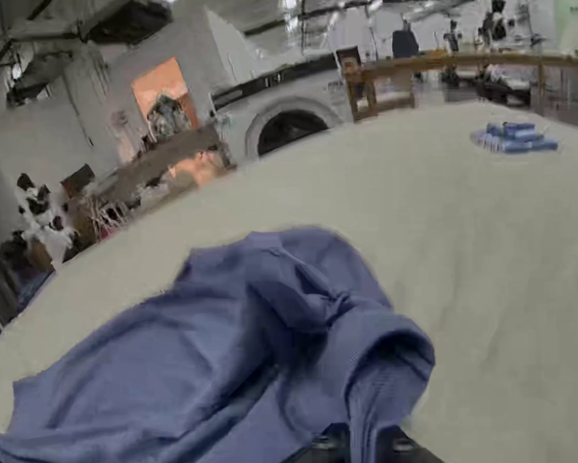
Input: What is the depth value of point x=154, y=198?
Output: It's about 80.7 inches away.
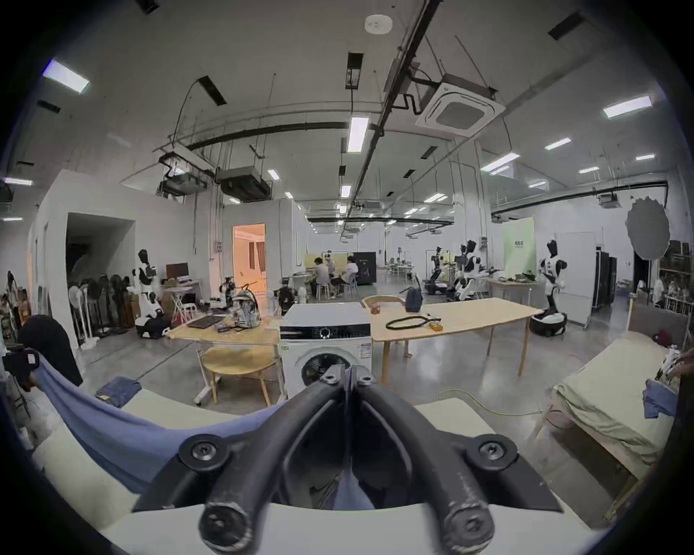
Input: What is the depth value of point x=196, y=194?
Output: It's about 192.7 inches away.
